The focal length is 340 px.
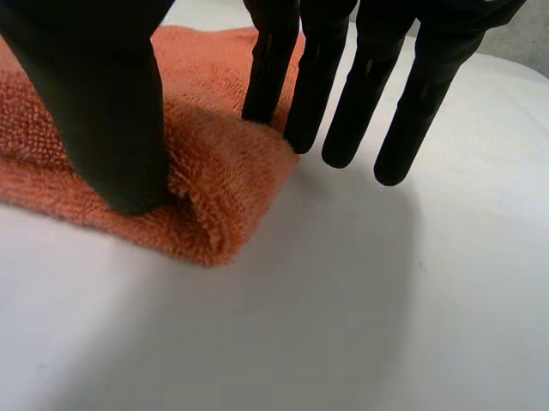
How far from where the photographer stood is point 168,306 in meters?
0.107

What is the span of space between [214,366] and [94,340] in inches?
1.40

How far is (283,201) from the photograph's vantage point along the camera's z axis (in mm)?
153

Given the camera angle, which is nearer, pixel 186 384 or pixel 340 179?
pixel 186 384

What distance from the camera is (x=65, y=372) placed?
0.295 feet

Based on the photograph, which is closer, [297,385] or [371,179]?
[297,385]

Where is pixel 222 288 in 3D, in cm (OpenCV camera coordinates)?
(-1.7, 2.9, 11.5)

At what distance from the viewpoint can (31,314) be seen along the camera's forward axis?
9.9 centimetres

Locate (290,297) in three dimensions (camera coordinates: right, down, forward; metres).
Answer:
(0.007, 0.033, 0.117)

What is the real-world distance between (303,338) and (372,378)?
24 millimetres

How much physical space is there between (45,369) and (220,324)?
4.8 cm

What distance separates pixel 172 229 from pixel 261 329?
45 millimetres

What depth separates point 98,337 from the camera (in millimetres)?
97

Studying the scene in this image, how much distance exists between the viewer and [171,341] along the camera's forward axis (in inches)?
3.94

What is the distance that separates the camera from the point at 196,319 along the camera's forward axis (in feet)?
0.348

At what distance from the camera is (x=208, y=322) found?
10.6 centimetres
